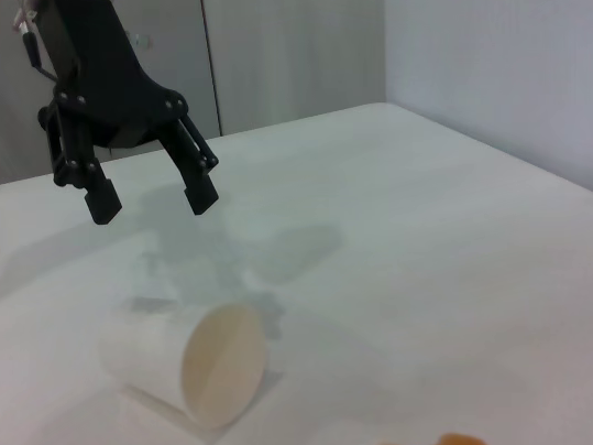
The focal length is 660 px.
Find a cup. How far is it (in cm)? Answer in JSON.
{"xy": [197, 359], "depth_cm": 36.2}
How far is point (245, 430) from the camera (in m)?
0.386
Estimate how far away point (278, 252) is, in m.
0.567
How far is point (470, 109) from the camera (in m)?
0.752
